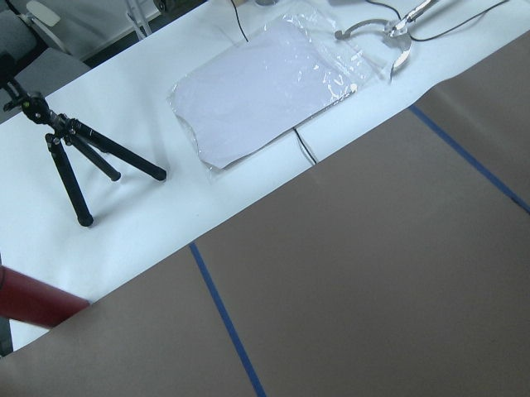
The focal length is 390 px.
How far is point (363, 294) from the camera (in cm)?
48.9
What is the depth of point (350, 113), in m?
0.757
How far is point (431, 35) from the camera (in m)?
0.806
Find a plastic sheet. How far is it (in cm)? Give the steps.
Pixel: (269, 83)
Opposite edges: (193, 133), (336, 41)
Span in pixels = √((336 − 193)² + (133 − 41)²) = 170 px
True span ≈ 37.9 cm
Depth = focal length × true span / span in pixels = 390 × 37.9 / 170 = 86.9 cm
